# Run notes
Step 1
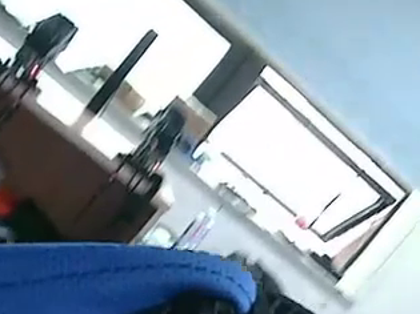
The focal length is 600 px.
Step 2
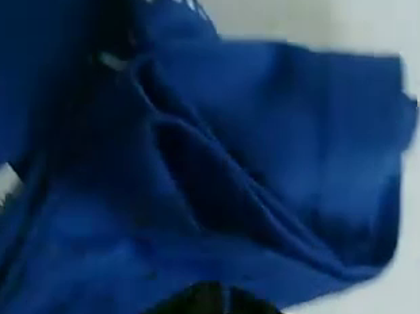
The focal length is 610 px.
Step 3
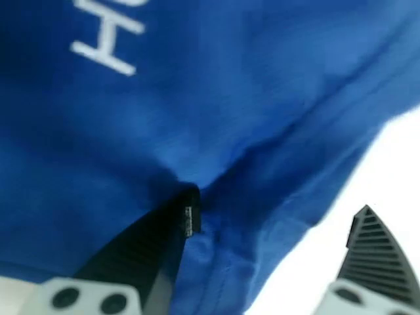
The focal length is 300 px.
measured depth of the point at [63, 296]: 0.07 metres
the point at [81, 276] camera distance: 0.08 metres
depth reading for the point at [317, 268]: 0.16 metres
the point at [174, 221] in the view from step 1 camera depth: 2.48 metres
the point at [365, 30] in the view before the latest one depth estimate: 0.18 metres
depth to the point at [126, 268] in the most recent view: 0.09 metres
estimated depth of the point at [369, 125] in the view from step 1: 2.42 metres
